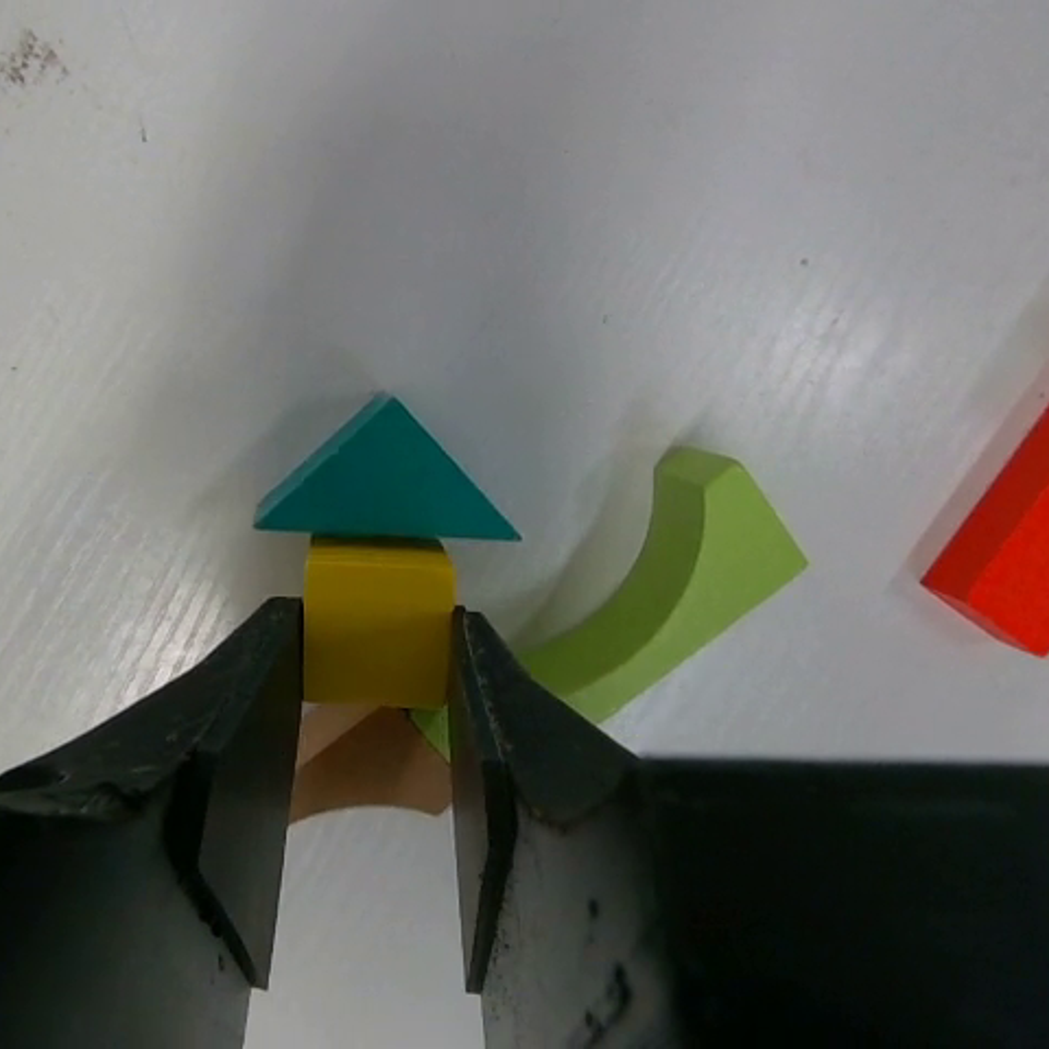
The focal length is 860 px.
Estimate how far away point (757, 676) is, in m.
0.186
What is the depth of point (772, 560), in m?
0.155
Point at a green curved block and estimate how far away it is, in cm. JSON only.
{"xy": [717, 556], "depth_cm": 15.4}
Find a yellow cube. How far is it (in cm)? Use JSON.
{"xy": [376, 602], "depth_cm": 14.0}
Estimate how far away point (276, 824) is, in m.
0.113
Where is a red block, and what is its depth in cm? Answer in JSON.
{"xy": [1023, 567], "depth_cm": 17.2}
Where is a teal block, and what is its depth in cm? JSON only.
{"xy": [381, 479], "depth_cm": 14.6}
